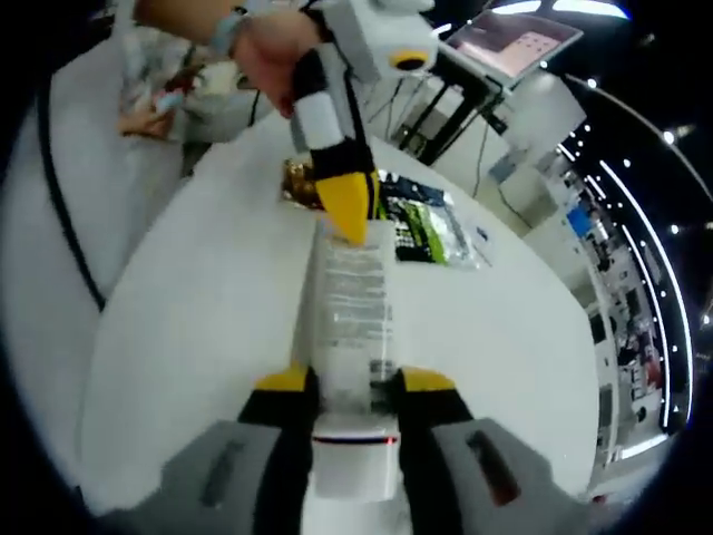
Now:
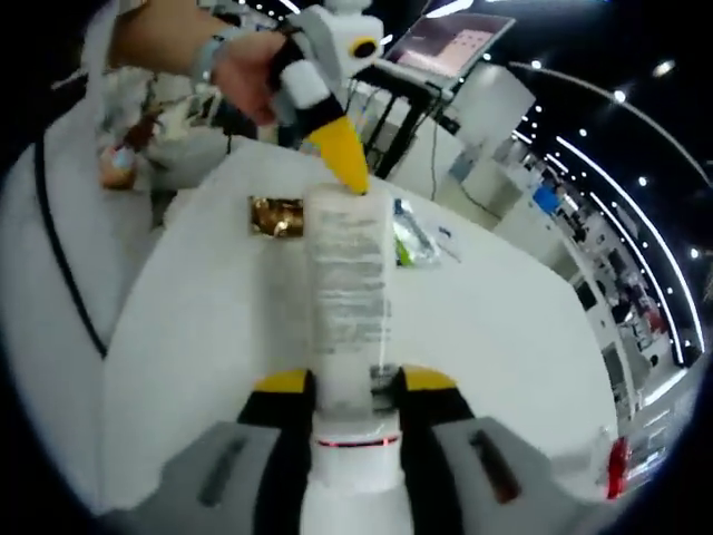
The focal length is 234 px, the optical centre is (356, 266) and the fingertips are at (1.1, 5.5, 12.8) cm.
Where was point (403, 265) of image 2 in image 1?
[436, 262]
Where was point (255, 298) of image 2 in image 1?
[277, 273]
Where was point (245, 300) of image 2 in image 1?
[266, 275]
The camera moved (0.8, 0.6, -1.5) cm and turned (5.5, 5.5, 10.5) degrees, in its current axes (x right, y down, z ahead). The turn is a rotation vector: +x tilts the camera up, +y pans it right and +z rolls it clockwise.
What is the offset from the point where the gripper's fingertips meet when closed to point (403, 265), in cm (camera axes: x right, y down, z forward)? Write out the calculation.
Same point in image 1: (436, 262)
Lens distortion: small
Corrected for the turn = (436, 262) rotated by (-5.5, -5.5, -10.5) degrees = (412, 272)
Parallax in x = 412 - 403 = 9 px, too small to triangulate
Depth ≈ 24.2 cm
Right of the camera = (x - centre x) × depth / focal length = (403 - 356) × 24.2 / 234 = 4.9 cm
Down from the camera = (y - centre y) × depth / focal length = (265 - 266) × 24.2 / 234 = -0.1 cm
Offset = (right, down, depth) - fingertips = (4.9, -0.1, 24.2) - (1.1, 5.5, 12.8) = (3.8, -5.6, 11.4) cm
If I closed now, would that point be between the fingertips? no
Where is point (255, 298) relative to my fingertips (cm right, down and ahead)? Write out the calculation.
Same point in image 1: (277, 273)
Lens distortion: too large to triangulate
Depth ≈ 15.4 cm
Right of the camera ≈ -7.2 cm
Down from the camera ≈ 2.3 cm
Offset = (right, down, depth) - fingertips = (-7.2, 2.3, 15.4) - (1.1, 5.5, 12.8) = (-8.3, -3.2, 2.6) cm
If I closed now, would that point be between the fingertips? no
